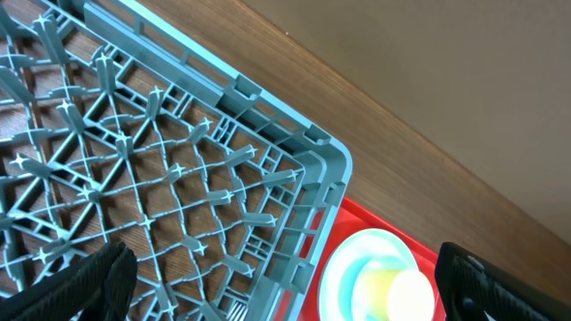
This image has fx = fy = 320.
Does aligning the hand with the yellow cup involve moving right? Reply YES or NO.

YES

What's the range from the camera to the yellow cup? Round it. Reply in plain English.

The distance from the camera to the yellow cup is 36 centimetres.

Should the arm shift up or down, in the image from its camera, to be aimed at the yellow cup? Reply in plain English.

In the wrist camera frame, the gripper points at the yellow cup by going down.

